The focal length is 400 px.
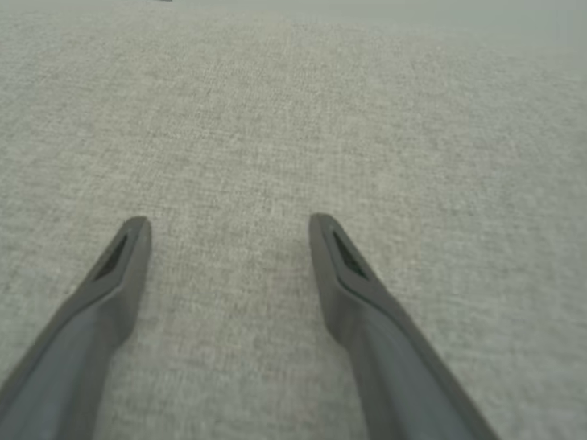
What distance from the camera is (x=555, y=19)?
0.516m

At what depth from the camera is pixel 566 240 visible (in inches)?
5.05

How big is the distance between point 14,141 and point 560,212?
178 millimetres

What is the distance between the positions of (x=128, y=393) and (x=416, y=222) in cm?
8.9

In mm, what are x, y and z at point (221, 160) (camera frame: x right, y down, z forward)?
(-24, -19, 130)

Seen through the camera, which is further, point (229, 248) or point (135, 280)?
point (229, 248)

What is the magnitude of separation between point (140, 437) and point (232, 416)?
0.019m

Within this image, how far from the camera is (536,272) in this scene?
119mm

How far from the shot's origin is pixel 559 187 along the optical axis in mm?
145

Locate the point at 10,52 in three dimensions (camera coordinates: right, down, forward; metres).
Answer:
(-0.132, -0.079, 0.161)

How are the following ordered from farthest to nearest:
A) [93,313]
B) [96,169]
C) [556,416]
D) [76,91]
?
[76,91] > [96,169] > [556,416] > [93,313]

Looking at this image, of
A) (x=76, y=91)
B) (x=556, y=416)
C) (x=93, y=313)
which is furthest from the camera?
(x=76, y=91)

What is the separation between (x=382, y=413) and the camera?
7.1cm

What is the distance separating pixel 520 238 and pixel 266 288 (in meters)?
0.075

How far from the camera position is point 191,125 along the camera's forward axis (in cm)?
13.9

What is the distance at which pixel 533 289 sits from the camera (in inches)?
4.53

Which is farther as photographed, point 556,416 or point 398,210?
point 398,210

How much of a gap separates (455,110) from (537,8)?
457 millimetres

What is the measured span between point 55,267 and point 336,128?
0.105m

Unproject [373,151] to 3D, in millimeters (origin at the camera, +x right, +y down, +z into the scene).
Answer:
(27, -23, 143)

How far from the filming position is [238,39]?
0.191m

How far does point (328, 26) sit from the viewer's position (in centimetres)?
21.4

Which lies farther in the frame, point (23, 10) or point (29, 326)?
point (23, 10)
